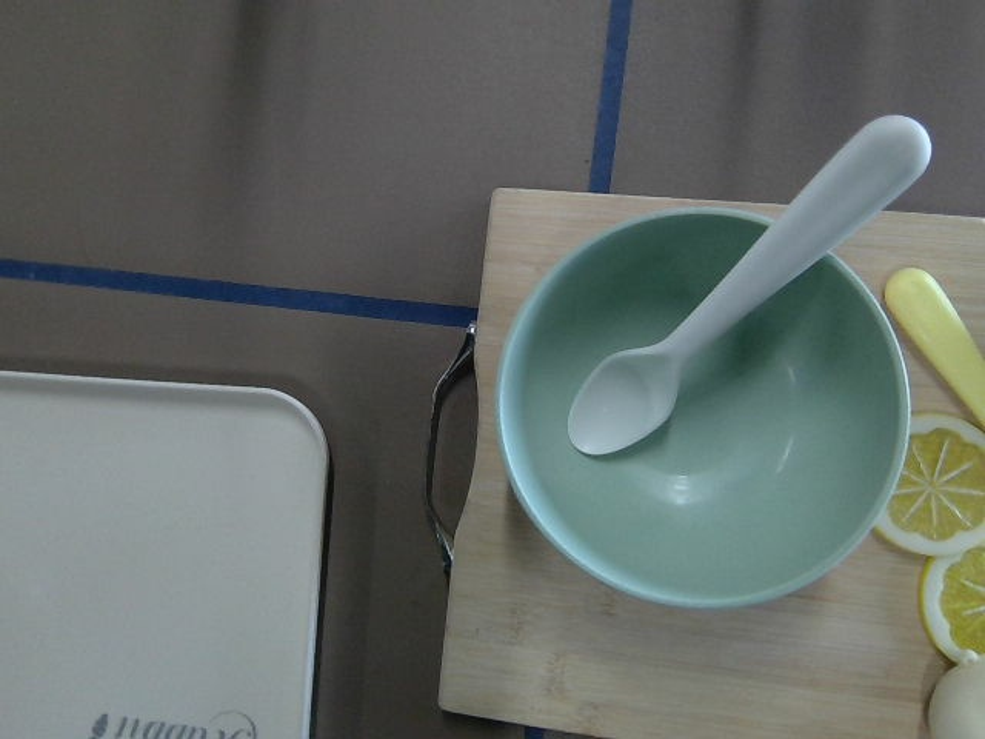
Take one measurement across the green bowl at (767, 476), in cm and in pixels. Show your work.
Actual span ≈ 13.5 cm
Edge pixels: (522, 307), (879, 510)
Span in pixels = √((879 - 522)² + (510 - 307)²) = 411 px
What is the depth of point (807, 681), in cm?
30.0
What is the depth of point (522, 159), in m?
0.341
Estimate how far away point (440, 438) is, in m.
0.339
